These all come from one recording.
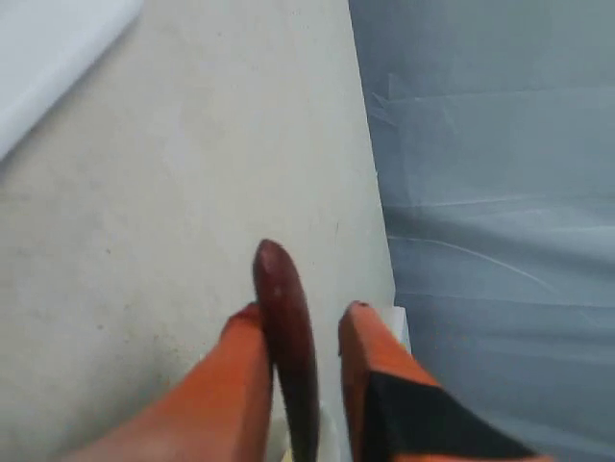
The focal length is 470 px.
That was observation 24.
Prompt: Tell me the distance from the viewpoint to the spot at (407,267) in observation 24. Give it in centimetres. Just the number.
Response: 94.3

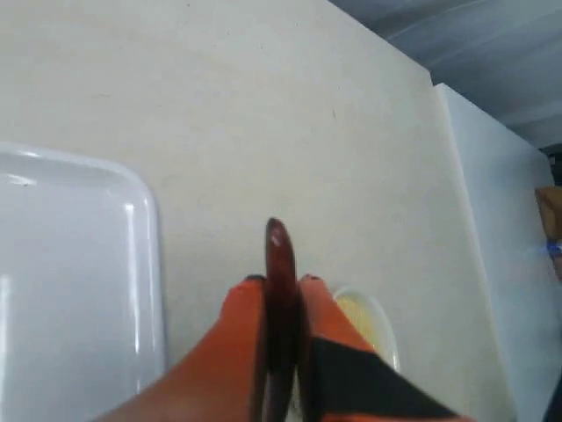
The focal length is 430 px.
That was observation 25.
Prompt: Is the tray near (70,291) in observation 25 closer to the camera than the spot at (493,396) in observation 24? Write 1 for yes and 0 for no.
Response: 1

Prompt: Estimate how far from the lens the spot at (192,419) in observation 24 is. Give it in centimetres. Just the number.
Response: 7.1

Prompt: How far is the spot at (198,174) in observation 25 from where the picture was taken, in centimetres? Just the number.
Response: 33.1

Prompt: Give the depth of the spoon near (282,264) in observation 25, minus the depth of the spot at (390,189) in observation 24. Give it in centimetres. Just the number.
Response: -68.5

